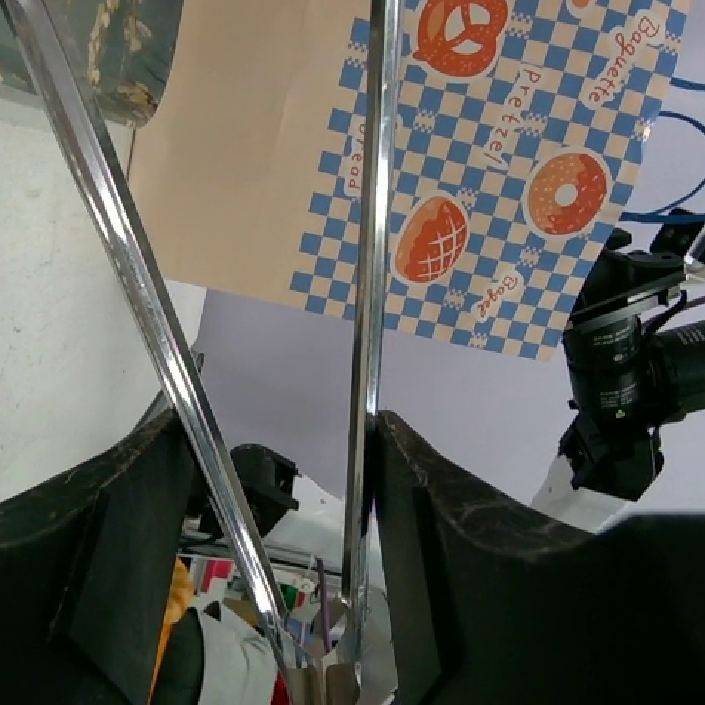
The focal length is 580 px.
- Measure how far the paper bag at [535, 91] is from the gripper's fingertips. [centimetres]
- approximately 26.8 cm
